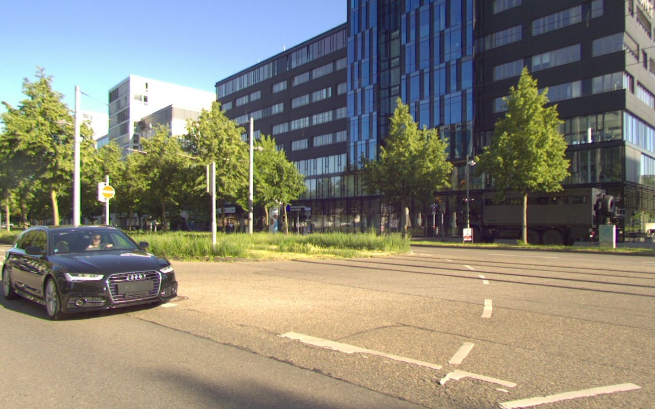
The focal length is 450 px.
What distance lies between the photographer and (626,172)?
120ft

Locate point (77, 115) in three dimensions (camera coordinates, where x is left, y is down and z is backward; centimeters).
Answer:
(1389, -482, -2507)

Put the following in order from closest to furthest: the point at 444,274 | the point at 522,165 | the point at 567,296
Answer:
the point at 567,296 < the point at 444,274 < the point at 522,165

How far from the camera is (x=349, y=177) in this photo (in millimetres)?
59885

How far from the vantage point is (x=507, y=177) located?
29197 mm

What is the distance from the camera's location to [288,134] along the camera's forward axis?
70499mm

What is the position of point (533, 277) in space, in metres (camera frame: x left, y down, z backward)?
(-5.25, 1.80, -11.19)

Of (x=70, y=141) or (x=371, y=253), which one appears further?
(x=70, y=141)

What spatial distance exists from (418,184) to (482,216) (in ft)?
17.7

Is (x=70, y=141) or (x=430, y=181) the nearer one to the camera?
(x=70, y=141)

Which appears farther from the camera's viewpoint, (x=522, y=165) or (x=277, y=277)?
(x=522, y=165)

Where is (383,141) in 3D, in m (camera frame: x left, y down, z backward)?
(-4.69, -5.10, -37.17)

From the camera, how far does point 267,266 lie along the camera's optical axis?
14960 millimetres

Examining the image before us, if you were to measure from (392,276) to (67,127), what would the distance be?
21603 mm

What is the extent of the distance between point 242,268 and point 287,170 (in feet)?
47.3

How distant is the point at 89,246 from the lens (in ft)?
29.5

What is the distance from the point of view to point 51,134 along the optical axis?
2752 centimetres

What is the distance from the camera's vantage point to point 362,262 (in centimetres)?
1602

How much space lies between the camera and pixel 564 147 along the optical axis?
2819 centimetres

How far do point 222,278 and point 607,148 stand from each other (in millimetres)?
37312

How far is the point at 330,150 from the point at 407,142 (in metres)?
29.3

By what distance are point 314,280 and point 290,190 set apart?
18106 millimetres

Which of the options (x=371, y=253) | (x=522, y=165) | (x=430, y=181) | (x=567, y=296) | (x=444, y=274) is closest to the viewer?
(x=567, y=296)
